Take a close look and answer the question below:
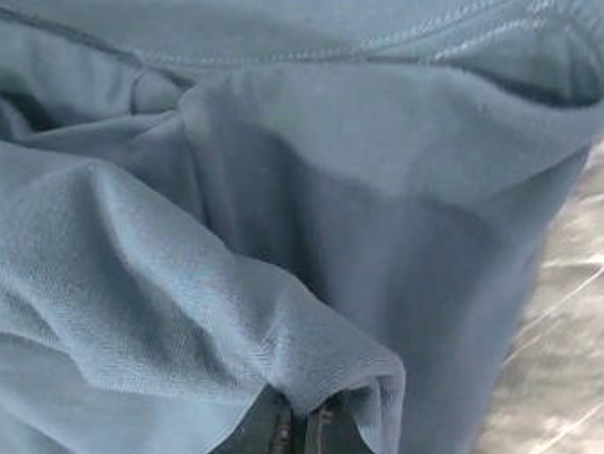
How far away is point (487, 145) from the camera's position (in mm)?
178

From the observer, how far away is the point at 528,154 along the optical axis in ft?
0.579

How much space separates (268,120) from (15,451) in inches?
5.86

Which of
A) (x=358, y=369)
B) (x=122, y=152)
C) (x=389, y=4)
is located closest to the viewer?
(x=358, y=369)

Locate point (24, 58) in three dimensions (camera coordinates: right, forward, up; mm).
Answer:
(-77, 206, 46)

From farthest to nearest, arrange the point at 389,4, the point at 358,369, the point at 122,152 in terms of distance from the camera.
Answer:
the point at 122,152
the point at 389,4
the point at 358,369

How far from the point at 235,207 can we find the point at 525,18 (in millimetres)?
88

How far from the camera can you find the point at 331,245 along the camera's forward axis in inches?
7.80

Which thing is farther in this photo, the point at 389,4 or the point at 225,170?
the point at 225,170

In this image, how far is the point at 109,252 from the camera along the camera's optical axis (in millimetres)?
157

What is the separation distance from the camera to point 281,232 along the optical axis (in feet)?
0.662

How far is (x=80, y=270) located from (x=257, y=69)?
7.3cm

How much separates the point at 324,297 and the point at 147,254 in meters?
0.064

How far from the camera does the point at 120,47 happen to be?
202 millimetres

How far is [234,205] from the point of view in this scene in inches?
7.87

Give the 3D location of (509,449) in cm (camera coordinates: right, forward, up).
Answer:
(7.1, 23.5, -7.6)

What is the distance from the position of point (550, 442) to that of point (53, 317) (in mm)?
165

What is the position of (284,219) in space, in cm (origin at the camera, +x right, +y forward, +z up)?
(-0.5, 20.1, 0.2)

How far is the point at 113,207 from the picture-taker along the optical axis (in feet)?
0.521

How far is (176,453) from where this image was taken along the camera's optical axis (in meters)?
0.193

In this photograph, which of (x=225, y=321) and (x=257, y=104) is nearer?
(x=225, y=321)

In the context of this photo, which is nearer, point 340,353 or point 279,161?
point 340,353

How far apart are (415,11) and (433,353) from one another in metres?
0.094
